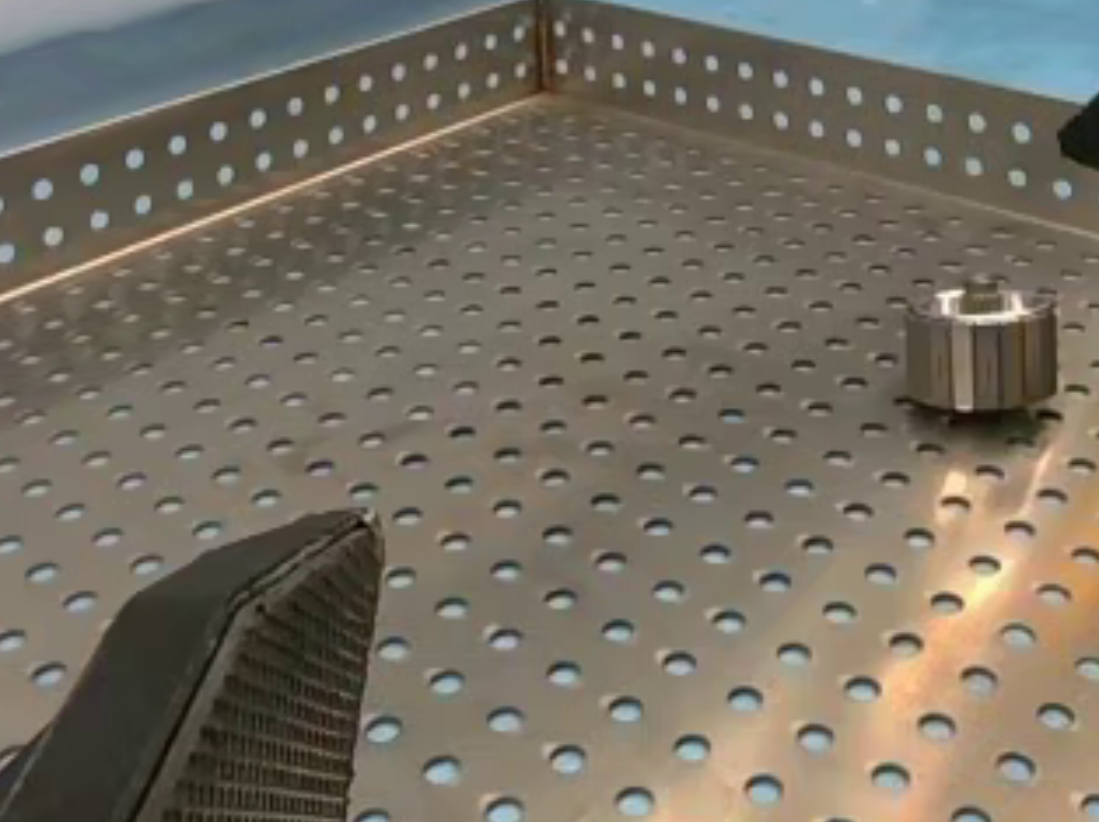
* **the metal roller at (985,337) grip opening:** 33 mm.
